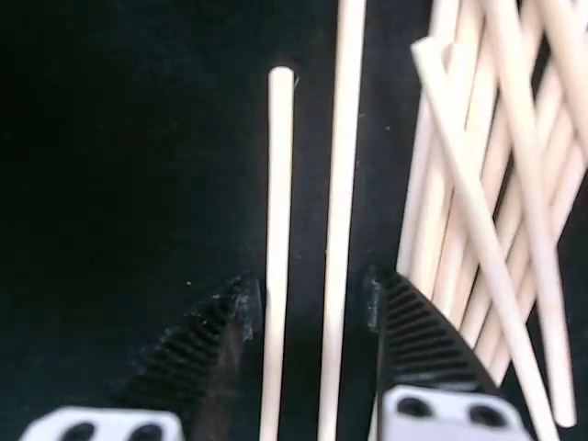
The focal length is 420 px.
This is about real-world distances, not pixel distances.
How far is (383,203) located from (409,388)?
0.051 meters

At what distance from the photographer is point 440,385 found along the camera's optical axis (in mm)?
80

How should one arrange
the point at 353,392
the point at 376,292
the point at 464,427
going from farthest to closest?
the point at 353,392
the point at 376,292
the point at 464,427

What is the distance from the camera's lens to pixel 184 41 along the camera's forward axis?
0.098 m

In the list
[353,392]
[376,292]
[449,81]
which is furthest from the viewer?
[353,392]

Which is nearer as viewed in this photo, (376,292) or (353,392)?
(376,292)

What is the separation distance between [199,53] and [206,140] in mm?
21

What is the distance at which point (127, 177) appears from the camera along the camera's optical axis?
11.2cm

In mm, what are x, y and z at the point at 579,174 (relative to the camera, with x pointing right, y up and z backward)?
(74, 10, -106)

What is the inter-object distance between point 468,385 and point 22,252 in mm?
120

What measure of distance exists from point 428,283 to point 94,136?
0.327 feet

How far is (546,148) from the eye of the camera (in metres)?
0.104

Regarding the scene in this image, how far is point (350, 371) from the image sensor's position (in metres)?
0.142

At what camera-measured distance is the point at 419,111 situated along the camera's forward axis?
10.4cm

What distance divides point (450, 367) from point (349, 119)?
6.1cm

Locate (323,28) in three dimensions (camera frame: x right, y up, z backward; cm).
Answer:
(0.8, 4.3, -9.7)

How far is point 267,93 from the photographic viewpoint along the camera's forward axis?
103 millimetres

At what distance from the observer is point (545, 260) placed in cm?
11.4

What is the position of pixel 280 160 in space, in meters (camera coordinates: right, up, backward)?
(-0.002, 0.014, -0.109)

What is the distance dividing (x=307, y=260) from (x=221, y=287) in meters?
0.027

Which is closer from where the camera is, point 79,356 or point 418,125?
point 418,125

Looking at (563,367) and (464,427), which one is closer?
(464,427)

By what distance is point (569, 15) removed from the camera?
0.293 ft
